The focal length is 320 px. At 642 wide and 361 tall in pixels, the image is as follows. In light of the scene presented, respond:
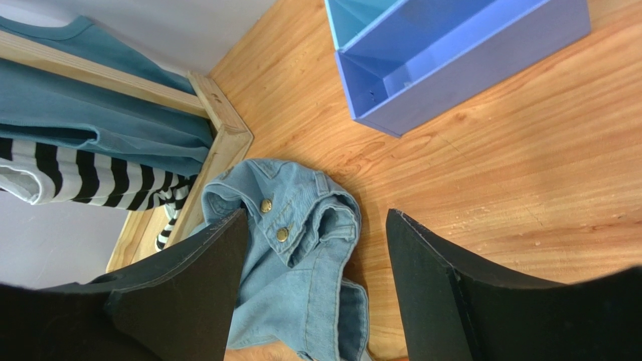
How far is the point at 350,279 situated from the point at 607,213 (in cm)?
22.2

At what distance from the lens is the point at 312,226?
0.361 metres

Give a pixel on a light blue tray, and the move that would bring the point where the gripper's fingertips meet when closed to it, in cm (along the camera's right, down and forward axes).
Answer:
(467,71), offset (11.4, -9.8, 9.2)

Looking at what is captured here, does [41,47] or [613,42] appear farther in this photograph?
[41,47]

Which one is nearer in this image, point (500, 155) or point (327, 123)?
point (500, 155)

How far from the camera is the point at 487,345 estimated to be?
63 mm

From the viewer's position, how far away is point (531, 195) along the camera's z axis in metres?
0.239

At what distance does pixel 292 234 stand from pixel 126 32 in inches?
19.17

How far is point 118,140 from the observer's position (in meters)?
0.371

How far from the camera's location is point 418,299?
0.100 m

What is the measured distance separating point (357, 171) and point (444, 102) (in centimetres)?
12.0

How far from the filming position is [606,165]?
213mm

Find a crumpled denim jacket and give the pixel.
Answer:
(301, 255)

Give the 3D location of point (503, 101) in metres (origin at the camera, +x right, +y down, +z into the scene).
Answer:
(0.153, -0.064, 0.264)

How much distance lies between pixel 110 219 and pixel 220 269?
91.1 centimetres

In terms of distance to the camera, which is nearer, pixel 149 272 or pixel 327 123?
pixel 149 272

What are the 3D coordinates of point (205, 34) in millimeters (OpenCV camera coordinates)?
(-205, -267, 591)

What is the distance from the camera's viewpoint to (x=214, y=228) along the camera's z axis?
0.378 ft

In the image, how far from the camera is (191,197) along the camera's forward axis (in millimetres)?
531
